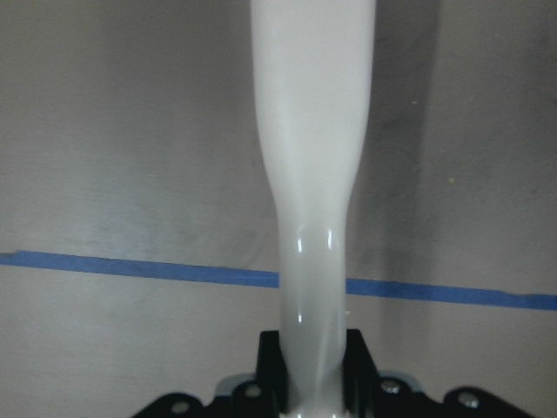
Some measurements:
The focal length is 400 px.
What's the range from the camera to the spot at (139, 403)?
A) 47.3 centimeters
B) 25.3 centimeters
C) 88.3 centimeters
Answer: B
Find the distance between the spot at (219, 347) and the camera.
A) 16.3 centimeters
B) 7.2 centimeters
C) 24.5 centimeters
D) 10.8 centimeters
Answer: C
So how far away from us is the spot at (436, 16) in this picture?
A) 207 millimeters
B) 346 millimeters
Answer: A
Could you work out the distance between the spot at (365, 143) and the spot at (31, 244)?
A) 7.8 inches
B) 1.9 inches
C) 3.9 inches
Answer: A
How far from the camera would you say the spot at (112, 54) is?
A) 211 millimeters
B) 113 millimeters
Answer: A
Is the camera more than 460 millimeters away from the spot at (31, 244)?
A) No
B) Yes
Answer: A
